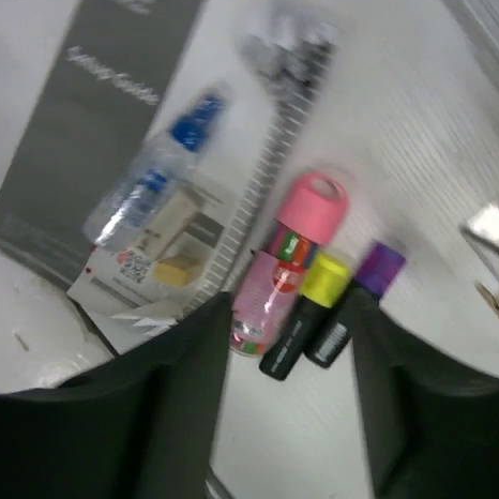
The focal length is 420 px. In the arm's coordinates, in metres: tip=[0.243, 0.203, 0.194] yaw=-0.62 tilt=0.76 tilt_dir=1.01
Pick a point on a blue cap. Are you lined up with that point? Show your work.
Blue cap: at (190, 132)
Spot straight below the gripper: (310, 249)
Offset right in the image ≈ -0.078 m
Offset up in the image ≈ 0.078 m
Image right, in the arm's axes = (cos(yaw), sin(yaw)) = (cos(-0.62), sin(-0.62)) = (0.814, -0.581)
Image up, in the arm's axes = (-sin(yaw), cos(yaw)) = (0.581, 0.814)
Move = offset right × image right + offset up × image up = -0.078 × (0.814, -0.581) + 0.078 × (0.581, 0.814) = (-0.018, 0.109) m
New position = tip + move = (0.243, 0.203) + (-0.018, 0.109) = (0.225, 0.312) m
Distance to move = √((-0.018)² + 0.109²) = 0.110 m
Lined up (within 0.02 m)? 0.110 ≥ 0.02, so no
